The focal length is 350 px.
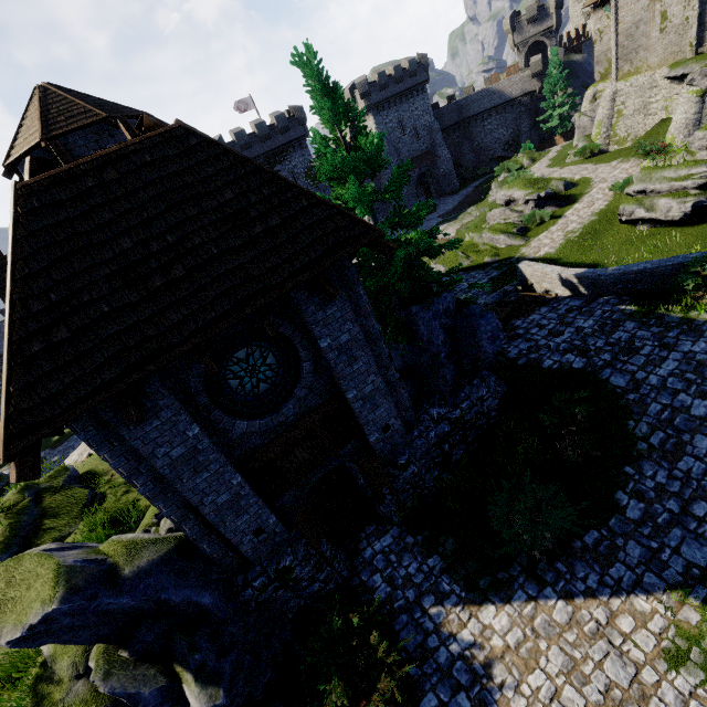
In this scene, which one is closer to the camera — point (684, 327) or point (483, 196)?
point (684, 327)

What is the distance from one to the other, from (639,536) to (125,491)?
1643cm

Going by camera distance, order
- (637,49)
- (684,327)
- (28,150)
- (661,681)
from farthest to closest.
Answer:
(637,49), (28,150), (684,327), (661,681)

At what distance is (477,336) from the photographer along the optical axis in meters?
10.0

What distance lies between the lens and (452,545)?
29.8ft

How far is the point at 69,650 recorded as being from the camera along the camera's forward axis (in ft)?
24.3

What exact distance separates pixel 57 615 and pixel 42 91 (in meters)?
18.9

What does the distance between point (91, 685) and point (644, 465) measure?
506 inches

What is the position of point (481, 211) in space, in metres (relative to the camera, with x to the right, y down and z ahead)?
(13.39, -14.90, 37.09)

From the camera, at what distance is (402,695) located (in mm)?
7070

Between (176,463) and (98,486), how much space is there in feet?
36.2

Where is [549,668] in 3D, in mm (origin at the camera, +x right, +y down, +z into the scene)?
(3846, 6186, 6934)

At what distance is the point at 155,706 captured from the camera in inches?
264

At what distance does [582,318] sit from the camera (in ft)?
38.7

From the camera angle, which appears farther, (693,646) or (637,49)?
(637,49)

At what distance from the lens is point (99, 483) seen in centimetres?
1481

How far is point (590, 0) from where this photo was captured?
28.5m

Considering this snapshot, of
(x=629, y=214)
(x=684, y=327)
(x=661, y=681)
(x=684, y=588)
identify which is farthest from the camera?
(x=629, y=214)

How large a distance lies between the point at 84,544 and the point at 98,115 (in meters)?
15.3

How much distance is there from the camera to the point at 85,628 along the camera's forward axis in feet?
22.0

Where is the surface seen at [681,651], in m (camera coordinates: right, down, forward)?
(6.17, 5.61, 6.66)

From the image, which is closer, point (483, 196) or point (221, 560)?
point (221, 560)

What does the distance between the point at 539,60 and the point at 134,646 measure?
64.2 meters
